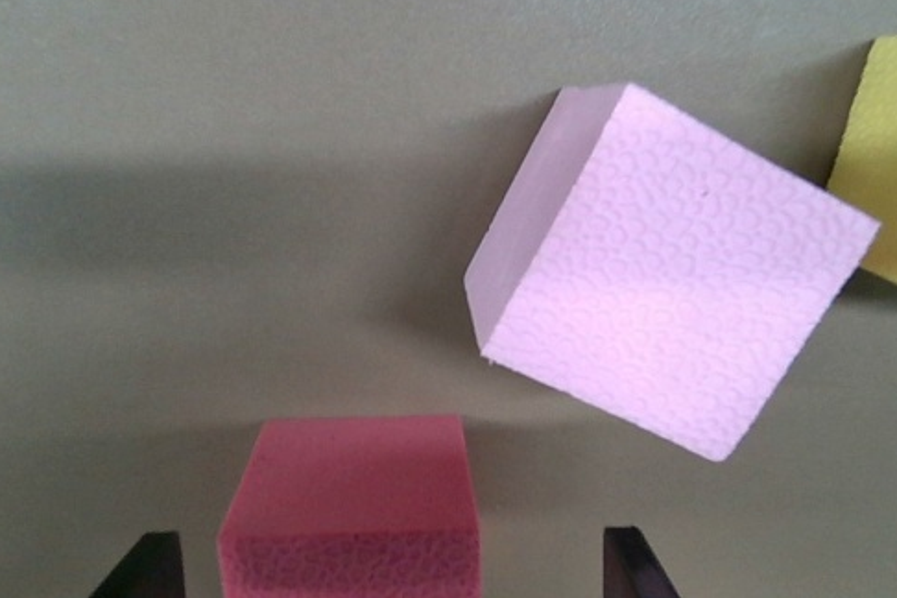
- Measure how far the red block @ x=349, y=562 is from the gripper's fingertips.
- 11 millimetres.
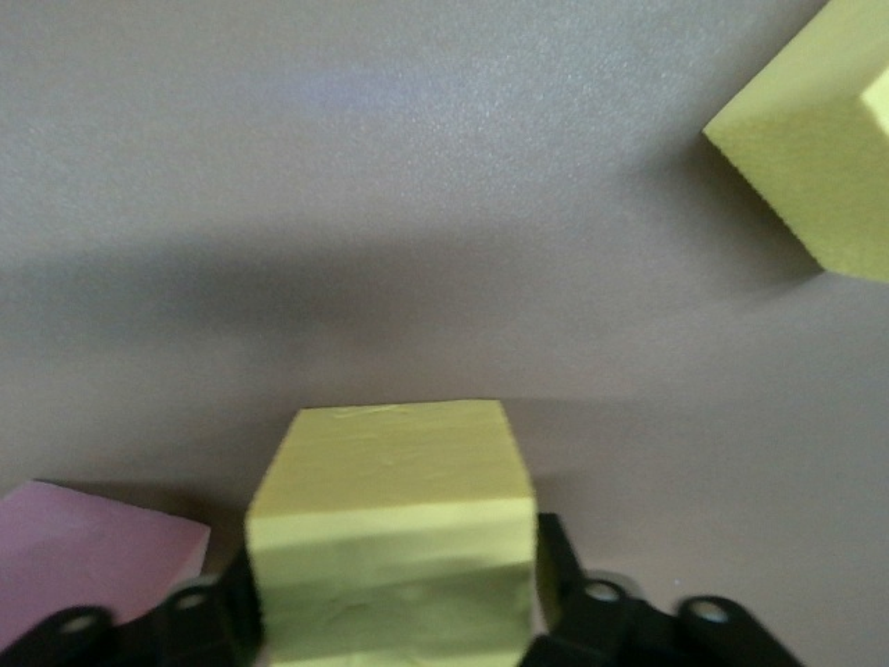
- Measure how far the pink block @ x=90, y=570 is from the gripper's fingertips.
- 91 millimetres.
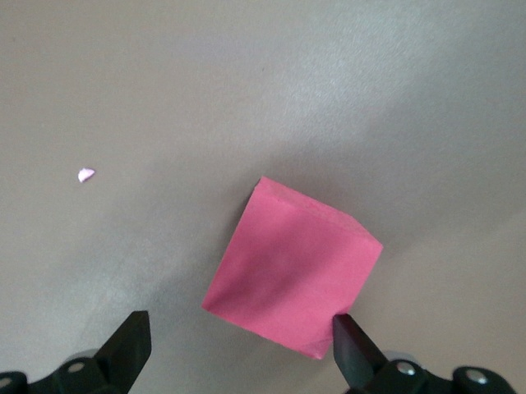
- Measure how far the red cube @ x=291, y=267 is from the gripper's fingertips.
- 47 millimetres.
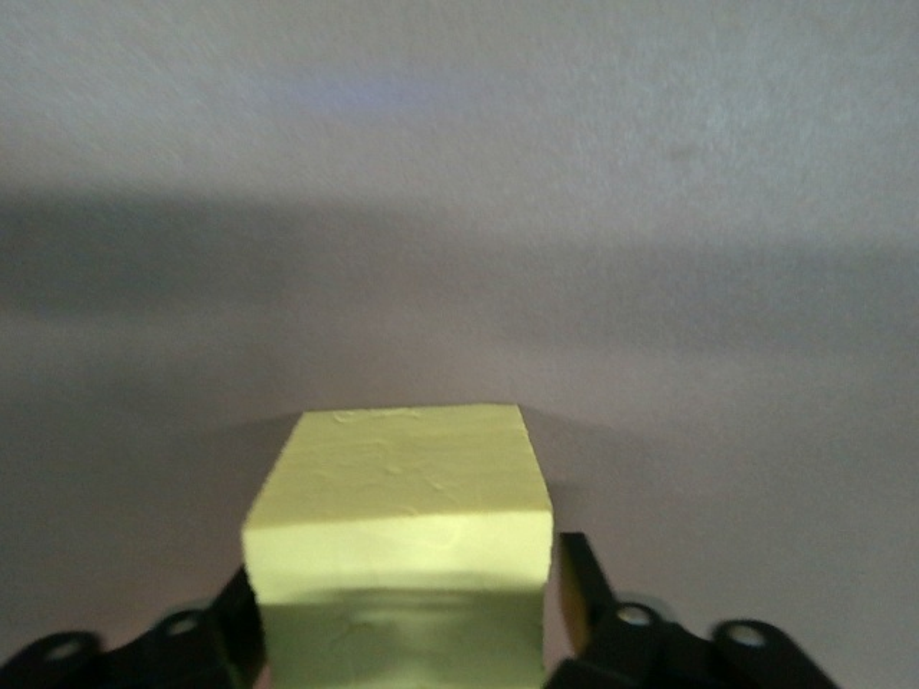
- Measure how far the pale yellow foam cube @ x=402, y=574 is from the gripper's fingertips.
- 53 millimetres.
